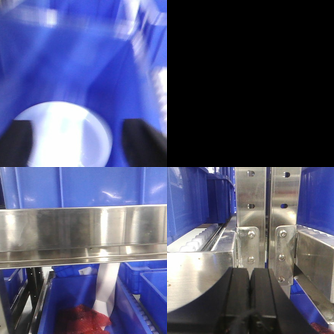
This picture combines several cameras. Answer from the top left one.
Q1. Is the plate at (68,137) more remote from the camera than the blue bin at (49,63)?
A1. no

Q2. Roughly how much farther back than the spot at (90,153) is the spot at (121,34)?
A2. 70 mm

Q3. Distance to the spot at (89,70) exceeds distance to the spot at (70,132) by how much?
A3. 85 mm

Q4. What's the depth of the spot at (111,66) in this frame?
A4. 460 mm

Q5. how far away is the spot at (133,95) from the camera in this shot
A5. 335 mm

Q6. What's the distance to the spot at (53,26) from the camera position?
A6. 420 mm

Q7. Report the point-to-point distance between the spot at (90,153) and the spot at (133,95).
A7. 134 mm

